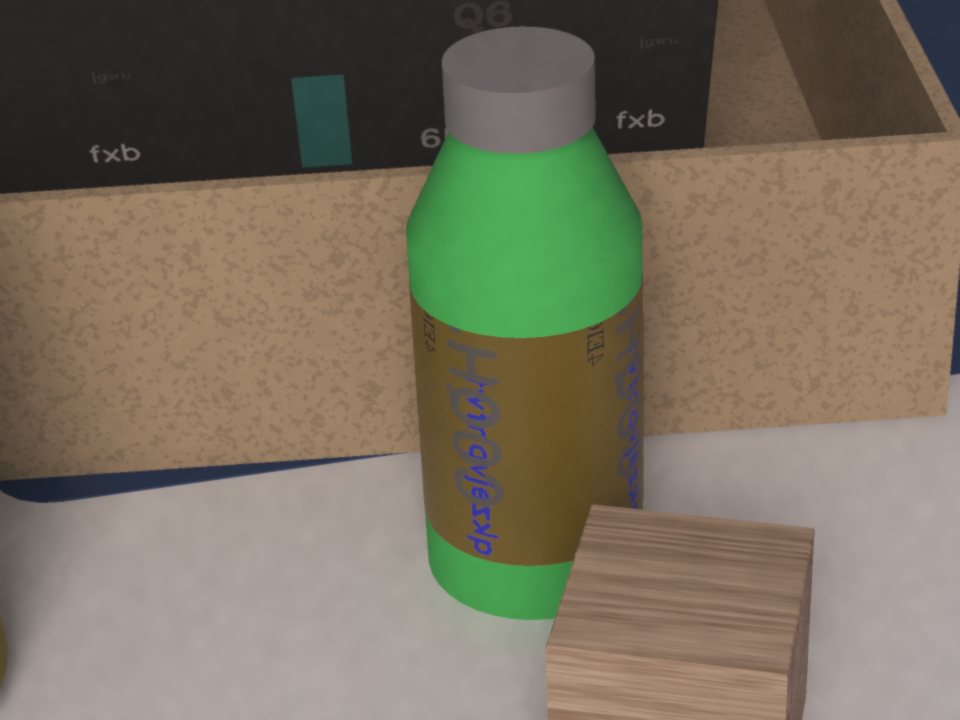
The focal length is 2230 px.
In this image, the depth of the block @ (682, 620) is roughly 41.3 cm.
The direct distance between the block @ (682, 620) and the bottle @ (523, 323) works out to 6.9 cm.
The width across the bottle @ (523, 323) works out to 4.7 cm.
